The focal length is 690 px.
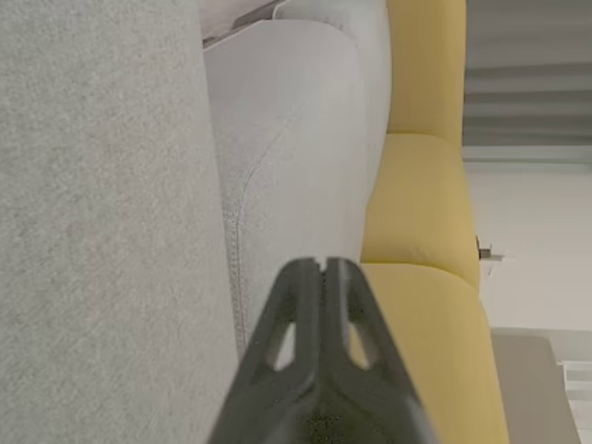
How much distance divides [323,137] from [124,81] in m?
0.711

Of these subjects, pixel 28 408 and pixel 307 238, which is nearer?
pixel 28 408

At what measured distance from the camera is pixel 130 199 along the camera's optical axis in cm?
27.6

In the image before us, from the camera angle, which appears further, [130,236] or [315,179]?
[315,179]

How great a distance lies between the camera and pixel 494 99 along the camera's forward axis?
364.4 centimetres

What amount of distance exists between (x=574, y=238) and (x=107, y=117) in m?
2.570

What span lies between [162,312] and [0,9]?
154 mm

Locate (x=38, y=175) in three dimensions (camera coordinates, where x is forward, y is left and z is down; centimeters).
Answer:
(20.8, 7.7, -1.4)

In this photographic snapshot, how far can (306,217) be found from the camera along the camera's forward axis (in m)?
0.802

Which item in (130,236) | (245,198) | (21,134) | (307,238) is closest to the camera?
(21,134)

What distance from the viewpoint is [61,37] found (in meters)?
0.224

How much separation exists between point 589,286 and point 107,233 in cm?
223.3

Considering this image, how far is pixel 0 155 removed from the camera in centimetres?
19.0

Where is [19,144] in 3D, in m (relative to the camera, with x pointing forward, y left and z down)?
(0.198, 0.079, -0.022)

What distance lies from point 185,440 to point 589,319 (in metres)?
1.955

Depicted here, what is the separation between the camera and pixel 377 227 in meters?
1.913

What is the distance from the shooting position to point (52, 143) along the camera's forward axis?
0.216 meters

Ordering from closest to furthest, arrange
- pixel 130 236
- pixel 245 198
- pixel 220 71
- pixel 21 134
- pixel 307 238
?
pixel 21 134 < pixel 130 236 < pixel 245 198 < pixel 307 238 < pixel 220 71

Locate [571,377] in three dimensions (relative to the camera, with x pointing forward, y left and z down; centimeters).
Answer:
(194.3, -79.2, 44.6)

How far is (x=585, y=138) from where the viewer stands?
364.7 centimetres

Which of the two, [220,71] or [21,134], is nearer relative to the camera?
[21,134]

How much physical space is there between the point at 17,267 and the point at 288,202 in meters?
0.547

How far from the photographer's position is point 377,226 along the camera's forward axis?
6.333 ft
